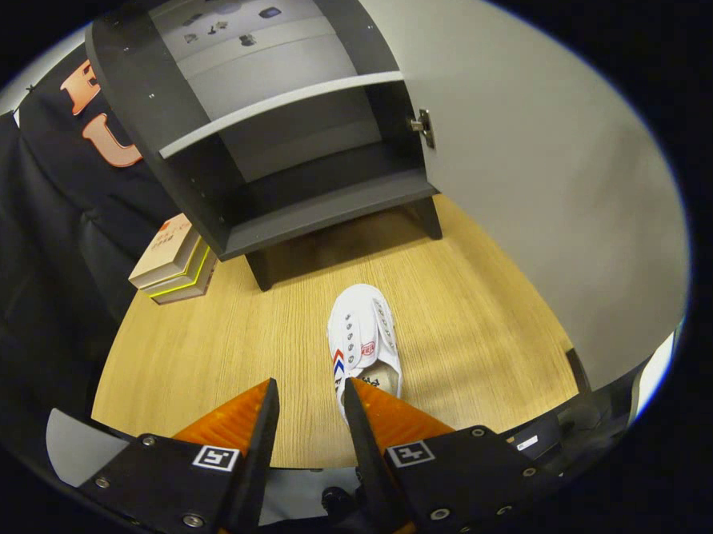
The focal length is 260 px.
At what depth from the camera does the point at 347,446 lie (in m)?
0.235

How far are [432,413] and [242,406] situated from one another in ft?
0.767

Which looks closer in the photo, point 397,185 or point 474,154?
point 474,154

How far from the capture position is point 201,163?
1.129ft

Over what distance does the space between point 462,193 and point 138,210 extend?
1.029 metres

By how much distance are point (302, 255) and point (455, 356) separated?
337 millimetres

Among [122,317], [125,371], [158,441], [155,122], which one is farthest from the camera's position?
[122,317]

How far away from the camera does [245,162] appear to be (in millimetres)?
523

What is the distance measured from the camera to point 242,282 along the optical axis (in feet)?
1.566

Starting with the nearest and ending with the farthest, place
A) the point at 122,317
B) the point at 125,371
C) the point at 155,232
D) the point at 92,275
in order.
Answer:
the point at 125,371 < the point at 92,275 < the point at 122,317 < the point at 155,232

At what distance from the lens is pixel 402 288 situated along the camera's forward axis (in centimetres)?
38.2

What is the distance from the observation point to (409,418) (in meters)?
0.096

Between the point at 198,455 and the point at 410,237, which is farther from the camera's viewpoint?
the point at 410,237

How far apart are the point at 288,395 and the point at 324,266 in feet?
0.821

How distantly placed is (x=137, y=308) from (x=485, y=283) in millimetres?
791

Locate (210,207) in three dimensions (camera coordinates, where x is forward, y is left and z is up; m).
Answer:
(0.347, 0.218, 0.108)

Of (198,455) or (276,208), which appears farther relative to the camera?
(276,208)

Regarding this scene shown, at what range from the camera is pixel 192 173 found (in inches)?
12.14

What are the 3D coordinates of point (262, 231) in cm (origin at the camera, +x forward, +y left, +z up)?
(38.5, 14.5, 6.5)

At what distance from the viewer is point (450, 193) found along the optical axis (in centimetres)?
31.6

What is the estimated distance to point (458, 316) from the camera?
0.328 meters

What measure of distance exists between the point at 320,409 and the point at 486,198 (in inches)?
13.06

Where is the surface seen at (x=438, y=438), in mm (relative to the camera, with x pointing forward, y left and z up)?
(72, -34, -70)
